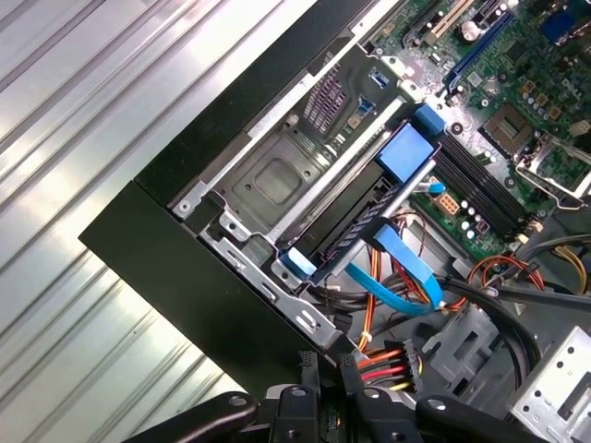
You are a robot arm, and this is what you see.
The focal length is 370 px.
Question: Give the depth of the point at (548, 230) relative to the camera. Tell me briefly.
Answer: Close to 37.6cm.

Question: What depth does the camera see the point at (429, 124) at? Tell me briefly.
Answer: About 19.9cm from the camera.

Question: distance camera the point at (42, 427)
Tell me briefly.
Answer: The depth is 31.7cm.

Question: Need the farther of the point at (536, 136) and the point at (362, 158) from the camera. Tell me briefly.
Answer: The more distant is the point at (536, 136).

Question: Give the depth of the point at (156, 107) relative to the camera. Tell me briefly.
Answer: Looks like 34.4cm.

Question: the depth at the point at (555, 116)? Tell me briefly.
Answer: Somewhere near 36.7cm.

